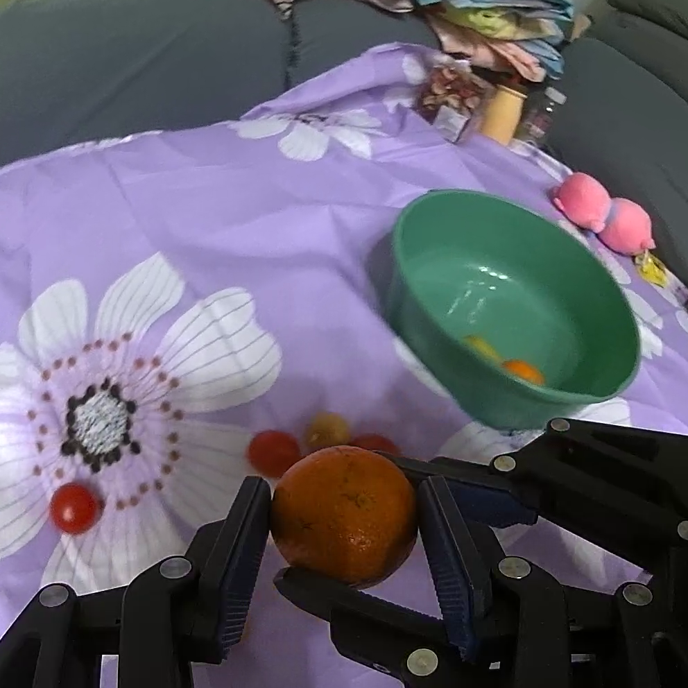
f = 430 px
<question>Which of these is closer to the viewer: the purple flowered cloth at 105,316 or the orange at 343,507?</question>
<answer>The orange</answer>
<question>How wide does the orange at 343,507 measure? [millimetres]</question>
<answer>~40 millimetres</answer>
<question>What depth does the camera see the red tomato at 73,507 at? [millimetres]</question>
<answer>~176 millimetres</answer>
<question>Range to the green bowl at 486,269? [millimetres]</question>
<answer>~369 millimetres</answer>
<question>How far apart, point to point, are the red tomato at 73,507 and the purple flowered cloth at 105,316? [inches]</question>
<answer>~4.8 inches</answer>
